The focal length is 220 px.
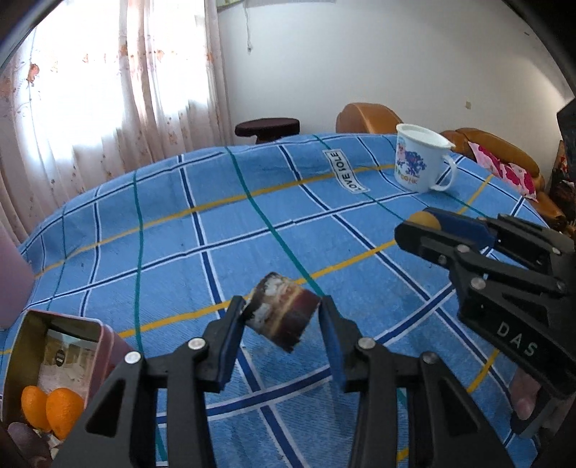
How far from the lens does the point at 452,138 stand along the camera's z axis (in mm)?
1626

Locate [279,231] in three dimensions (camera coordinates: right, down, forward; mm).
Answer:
(-2, -16, 236)

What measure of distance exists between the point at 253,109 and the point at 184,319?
8.024ft

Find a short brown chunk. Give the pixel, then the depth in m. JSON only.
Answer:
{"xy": [284, 316], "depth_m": 0.095}

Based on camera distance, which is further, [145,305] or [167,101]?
[167,101]

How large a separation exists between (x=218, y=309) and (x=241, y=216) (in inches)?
5.12

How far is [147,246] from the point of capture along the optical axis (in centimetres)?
22.9

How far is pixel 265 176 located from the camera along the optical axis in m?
0.299

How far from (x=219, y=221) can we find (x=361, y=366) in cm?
22.7

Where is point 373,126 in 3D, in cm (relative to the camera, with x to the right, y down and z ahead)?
(52.2, -67.7, 103.5)

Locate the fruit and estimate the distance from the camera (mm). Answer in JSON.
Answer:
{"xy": [425, 219], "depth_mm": 116}

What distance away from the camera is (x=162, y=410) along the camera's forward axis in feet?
0.333

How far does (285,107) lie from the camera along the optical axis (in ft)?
6.580

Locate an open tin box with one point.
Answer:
(22, 338)

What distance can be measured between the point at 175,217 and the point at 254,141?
7.042 feet

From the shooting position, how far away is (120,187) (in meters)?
0.259

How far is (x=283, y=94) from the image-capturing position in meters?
1.915

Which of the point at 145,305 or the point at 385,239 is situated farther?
the point at 385,239

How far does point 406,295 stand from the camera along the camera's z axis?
161 millimetres

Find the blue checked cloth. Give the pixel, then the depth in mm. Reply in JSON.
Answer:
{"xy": [173, 259], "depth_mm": 210}

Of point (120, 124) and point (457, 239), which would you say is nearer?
point (457, 239)
